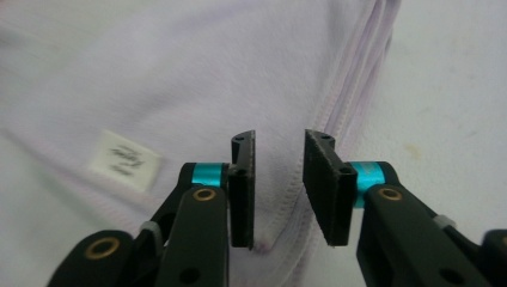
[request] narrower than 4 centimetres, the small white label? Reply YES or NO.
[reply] YES
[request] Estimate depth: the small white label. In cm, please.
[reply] 16.3 centimetres
